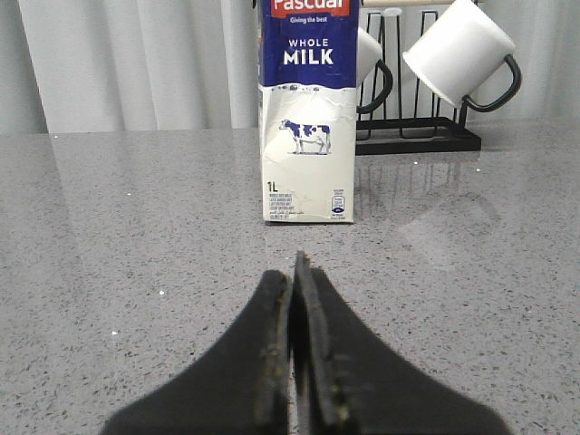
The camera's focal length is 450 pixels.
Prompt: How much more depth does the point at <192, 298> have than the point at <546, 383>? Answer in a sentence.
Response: The point at <192, 298> is farther from the camera than the point at <546, 383> by 2.9 inches.

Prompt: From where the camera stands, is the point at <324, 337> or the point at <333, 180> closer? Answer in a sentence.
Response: In this photo, of the point at <324, 337> and the point at <333, 180>, the one closer to the camera is the point at <324, 337>.

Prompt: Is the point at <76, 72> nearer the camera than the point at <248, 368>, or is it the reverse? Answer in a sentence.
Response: When the point at <76, 72> and the point at <248, 368> are compared by distance to the camera, the closer is the point at <248, 368>.

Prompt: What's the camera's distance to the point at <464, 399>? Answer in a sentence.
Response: The depth of the point at <464, 399> is 2.3 inches.

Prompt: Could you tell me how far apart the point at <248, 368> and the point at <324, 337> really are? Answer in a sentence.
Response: Going straight from the point at <248, 368> to the point at <324, 337> covers 0.6 inches.

